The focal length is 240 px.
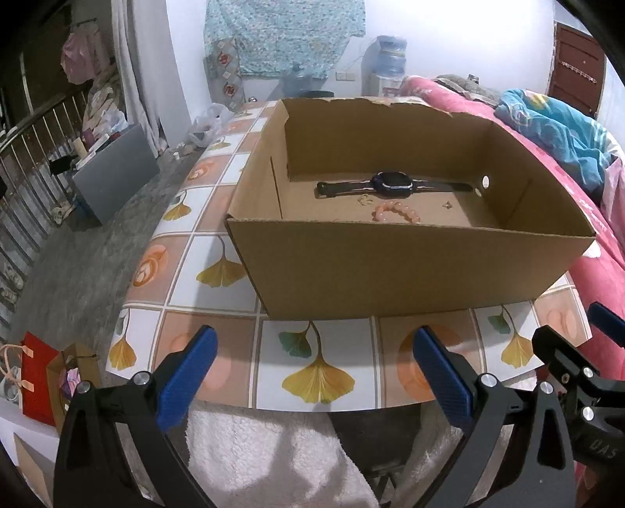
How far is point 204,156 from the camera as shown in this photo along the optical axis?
384mm

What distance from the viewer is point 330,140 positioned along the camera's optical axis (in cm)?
27.8

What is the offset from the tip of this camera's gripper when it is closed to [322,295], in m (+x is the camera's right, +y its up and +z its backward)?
(0.007, 0.013, -0.030)

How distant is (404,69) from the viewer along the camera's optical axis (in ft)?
4.524

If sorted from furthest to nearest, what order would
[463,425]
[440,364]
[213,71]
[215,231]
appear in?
[213,71] > [215,231] > [440,364] > [463,425]

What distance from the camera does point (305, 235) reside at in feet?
0.375

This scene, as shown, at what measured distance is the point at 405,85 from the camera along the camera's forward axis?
0.756 m

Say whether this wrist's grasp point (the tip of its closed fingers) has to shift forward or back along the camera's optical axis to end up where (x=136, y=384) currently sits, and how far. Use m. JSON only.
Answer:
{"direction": "back", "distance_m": 0.074}

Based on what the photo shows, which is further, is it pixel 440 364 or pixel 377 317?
pixel 377 317

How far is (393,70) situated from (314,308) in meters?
2.079

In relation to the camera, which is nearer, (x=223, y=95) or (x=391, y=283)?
(x=391, y=283)

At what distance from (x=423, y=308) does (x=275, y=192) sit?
17.1 centimetres

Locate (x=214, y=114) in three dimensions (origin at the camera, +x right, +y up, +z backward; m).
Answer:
(-0.758, 1.153, -1.483)

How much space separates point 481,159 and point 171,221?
1.481 feet

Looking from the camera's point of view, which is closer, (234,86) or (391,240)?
(391,240)

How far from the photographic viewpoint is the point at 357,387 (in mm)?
159

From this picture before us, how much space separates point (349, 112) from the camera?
0.248 m

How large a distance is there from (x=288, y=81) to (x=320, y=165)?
74.98 inches

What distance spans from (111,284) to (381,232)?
1154 millimetres

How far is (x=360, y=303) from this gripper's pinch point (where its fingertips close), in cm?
5.4

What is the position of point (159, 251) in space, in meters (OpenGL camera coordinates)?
(-0.182, 0.014, -0.244)

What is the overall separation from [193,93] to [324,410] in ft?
6.718

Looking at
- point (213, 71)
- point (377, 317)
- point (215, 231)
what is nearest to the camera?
point (377, 317)

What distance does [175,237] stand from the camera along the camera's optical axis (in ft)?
0.840

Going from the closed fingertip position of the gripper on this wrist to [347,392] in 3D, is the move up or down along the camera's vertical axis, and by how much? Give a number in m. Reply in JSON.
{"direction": "down", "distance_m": 0.060}

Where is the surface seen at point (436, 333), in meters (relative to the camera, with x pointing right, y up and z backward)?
(0.106, -0.059, -0.178)

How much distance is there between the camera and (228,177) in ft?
1.081
